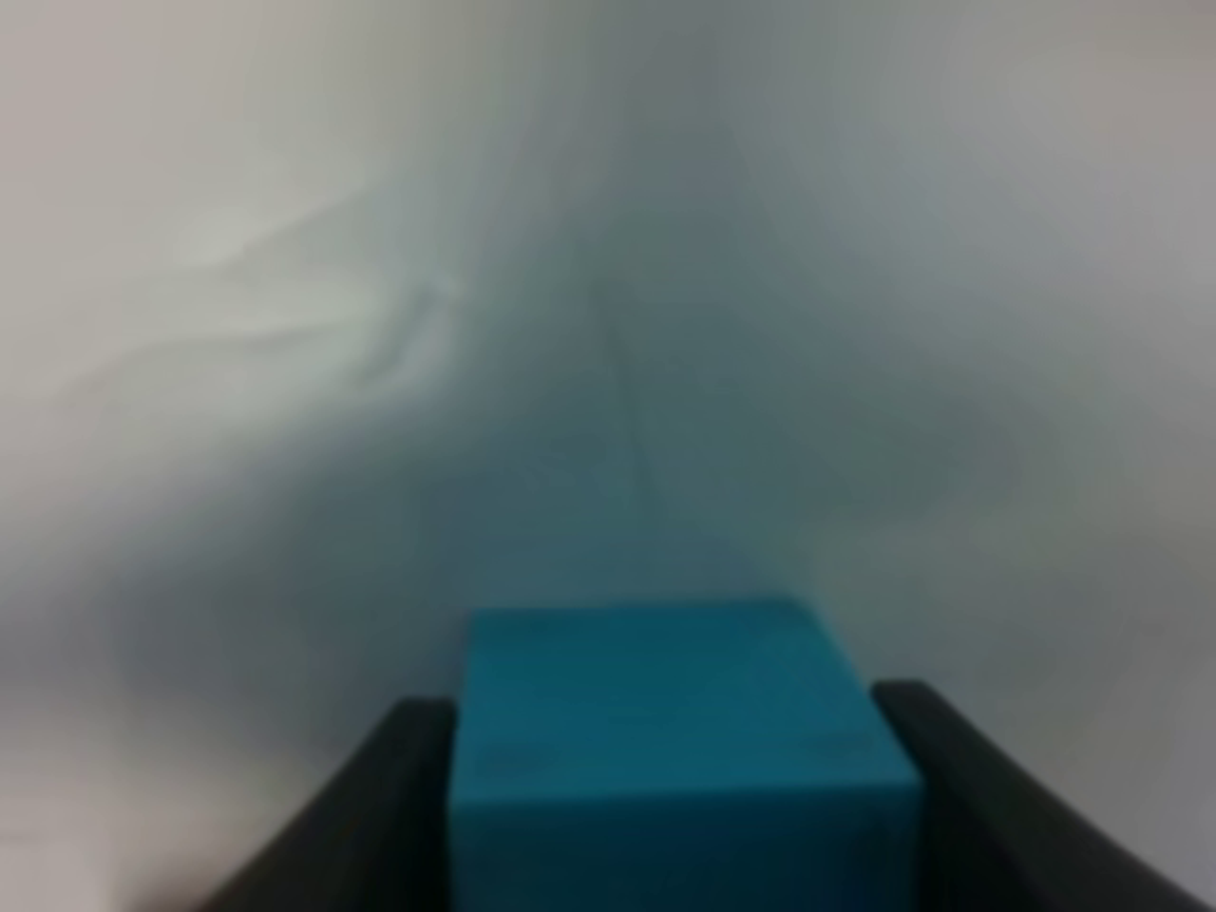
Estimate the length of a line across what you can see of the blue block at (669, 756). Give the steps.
Real span ~ 3.9 cm
Opposite edges: (456, 756), (905, 756)
Span in the image = 905 - 456 = 449 px
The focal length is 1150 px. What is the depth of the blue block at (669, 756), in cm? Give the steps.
Depth = focal length * real span / span in the image = 1150 * 3.9 / 449 = 10.0 cm
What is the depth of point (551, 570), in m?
0.131
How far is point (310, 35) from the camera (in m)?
0.115
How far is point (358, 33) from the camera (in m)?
0.115
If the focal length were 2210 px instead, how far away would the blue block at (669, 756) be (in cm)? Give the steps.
Depth = focal length * real span / span in the image = 2210 * 3.9 / 449 = 19.2 cm
